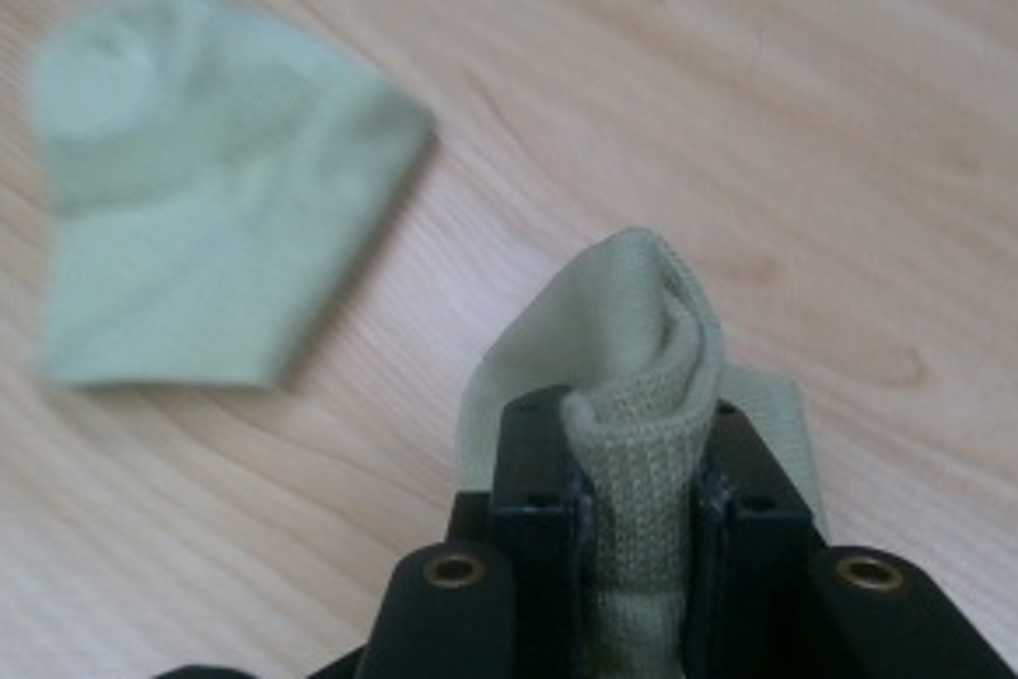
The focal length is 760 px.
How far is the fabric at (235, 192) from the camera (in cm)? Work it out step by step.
Real size ≈ 8.7 cm
Endpoints: (50, 192), (400, 192)
Apparent size = 400 − 50 = 350 px
Distance = focal length × real size / apparent size = 760 × 8.7 / 350 = 18.9 cm
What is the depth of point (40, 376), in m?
0.17
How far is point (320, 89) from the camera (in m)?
0.19
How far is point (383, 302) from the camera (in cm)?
17.7
